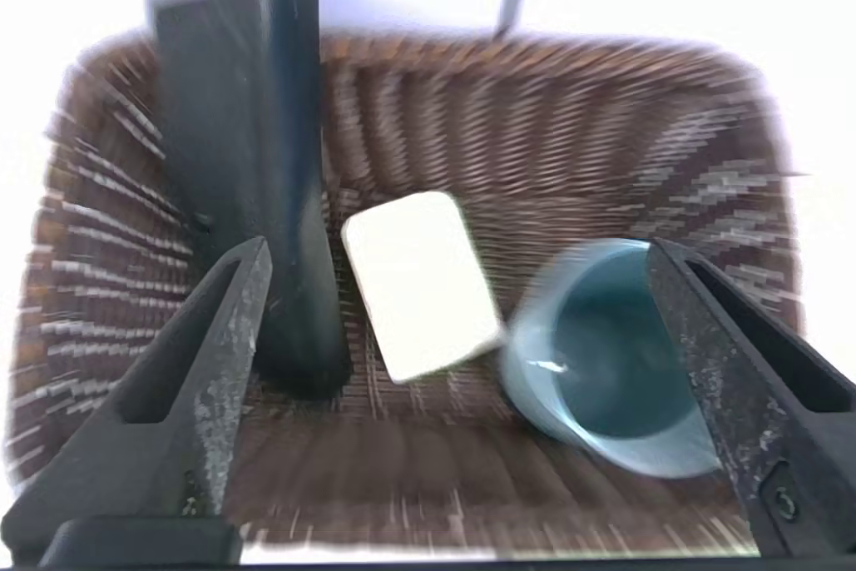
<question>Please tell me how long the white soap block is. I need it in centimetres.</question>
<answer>9.2 cm</answer>
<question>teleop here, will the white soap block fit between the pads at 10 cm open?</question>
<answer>yes</answer>
